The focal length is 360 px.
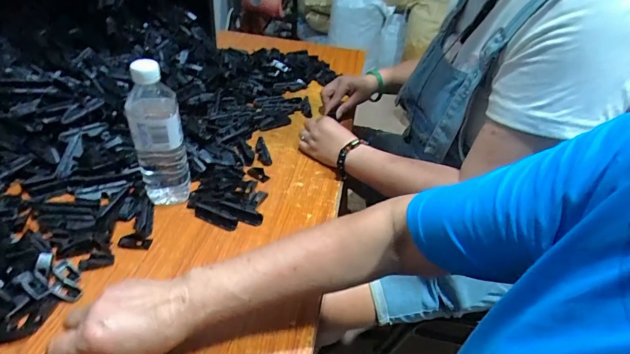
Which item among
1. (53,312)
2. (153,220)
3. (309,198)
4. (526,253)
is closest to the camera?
(526,253)

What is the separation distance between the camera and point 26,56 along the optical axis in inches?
29.12

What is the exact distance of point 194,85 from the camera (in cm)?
74.7

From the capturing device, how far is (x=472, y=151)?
0.501 metres

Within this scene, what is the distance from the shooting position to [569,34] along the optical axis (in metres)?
0.398

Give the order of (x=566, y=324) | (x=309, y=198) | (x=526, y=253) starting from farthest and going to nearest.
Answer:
1. (x=309, y=198)
2. (x=526, y=253)
3. (x=566, y=324)

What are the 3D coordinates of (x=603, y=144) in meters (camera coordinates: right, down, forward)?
(0.179, -0.020, 0.223)

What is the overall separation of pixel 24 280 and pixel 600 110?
684mm

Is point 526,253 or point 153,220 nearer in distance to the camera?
point 526,253

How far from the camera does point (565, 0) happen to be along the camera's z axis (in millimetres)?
404

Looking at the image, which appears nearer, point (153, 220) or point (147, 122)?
point (147, 122)

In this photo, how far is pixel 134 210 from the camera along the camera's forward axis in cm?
52.5

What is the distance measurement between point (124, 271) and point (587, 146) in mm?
494

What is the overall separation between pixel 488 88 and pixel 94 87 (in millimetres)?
686

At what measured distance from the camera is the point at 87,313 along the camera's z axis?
325 mm

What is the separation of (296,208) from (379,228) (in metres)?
0.238

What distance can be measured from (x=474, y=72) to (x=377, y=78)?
34.7cm

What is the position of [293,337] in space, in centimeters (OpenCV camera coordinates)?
(-2.5, 18.2, 40.6)

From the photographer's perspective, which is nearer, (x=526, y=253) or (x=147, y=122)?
(x=526, y=253)

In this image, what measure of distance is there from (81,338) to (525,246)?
36.7 cm

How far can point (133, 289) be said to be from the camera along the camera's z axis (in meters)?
0.343

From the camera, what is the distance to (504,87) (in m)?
0.450

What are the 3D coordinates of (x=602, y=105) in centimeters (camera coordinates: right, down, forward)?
(32.7, -8.1, 41.0)
